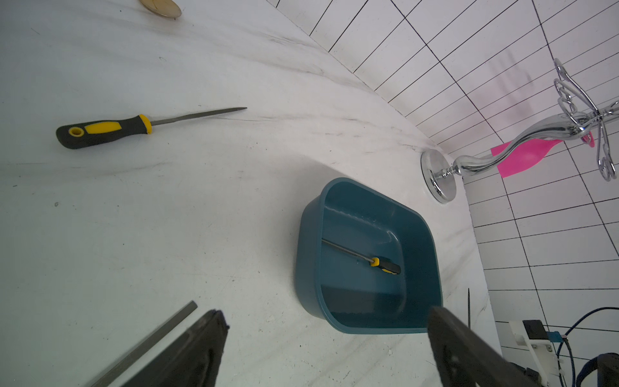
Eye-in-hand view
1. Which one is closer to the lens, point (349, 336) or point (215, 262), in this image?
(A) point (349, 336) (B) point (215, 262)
(B) point (215, 262)
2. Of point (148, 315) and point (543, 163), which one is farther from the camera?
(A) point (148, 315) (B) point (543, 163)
(B) point (543, 163)
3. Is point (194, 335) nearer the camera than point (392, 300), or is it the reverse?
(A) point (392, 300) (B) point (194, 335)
(B) point (194, 335)
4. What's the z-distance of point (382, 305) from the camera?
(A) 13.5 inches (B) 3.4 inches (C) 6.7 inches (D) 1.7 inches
(A) 13.5 inches
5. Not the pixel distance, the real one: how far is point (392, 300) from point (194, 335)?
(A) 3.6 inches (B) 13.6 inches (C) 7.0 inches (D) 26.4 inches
(B) 13.6 inches
